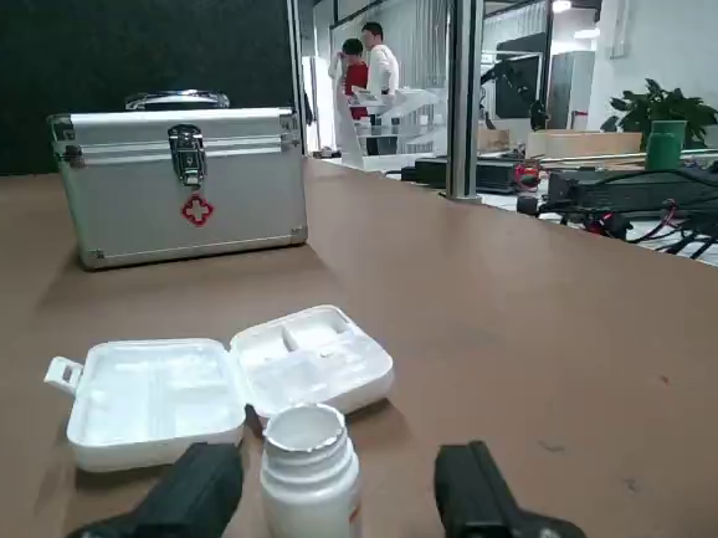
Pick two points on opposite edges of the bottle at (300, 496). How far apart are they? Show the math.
Real size ≈ 3.1 cm
Endpoints: (263, 498), (360, 494)
Size in the image = √((360 - 263)² + (498 - 494)²) = 97 px
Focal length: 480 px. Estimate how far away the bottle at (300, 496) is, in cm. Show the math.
Distance from the camera = focal length × real size / size in the image = 480 × 3.1 / 97 = 15.3 cm
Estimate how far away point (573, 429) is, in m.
0.237
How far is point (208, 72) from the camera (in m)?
1.631
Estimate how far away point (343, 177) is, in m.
1.231
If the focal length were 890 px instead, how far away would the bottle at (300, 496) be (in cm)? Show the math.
Distance from the camera = focal length × real size / size in the image = 890 × 3.1 / 97 = 28.4 cm
